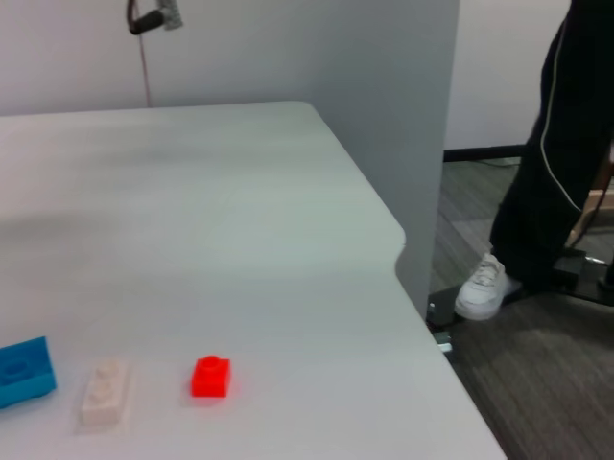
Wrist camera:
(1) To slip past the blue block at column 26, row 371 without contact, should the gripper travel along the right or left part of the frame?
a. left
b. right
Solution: b
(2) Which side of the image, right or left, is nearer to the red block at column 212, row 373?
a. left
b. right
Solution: a
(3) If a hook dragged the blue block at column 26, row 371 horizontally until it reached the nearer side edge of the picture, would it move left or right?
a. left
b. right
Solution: a
